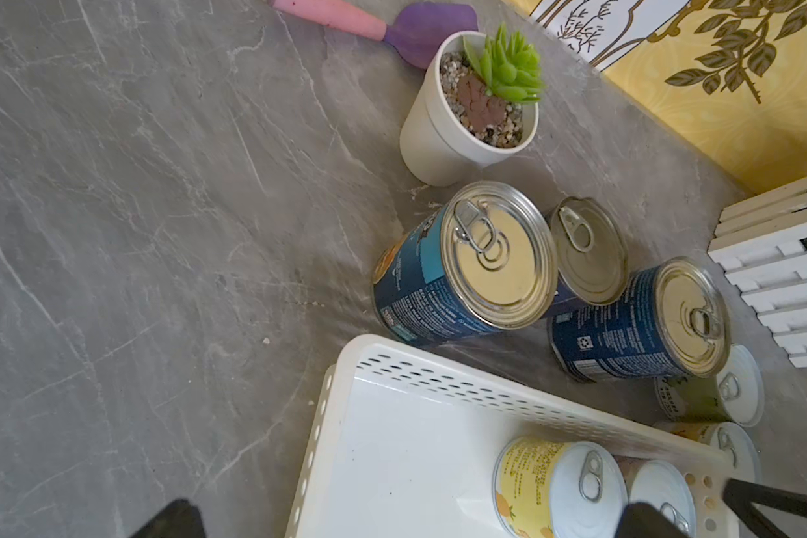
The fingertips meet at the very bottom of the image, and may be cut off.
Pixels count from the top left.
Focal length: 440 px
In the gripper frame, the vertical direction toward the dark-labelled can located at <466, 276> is down.
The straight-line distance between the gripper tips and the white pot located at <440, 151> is 277 millimetres.
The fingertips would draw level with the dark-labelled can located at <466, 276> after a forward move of 161 millimetres.
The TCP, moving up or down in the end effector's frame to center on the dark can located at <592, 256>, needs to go 36 millimetres down.
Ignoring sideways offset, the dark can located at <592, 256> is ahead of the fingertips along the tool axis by 214 millimetres.
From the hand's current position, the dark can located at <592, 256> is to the right.
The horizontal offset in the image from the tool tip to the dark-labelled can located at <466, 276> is 37 millimetres right.
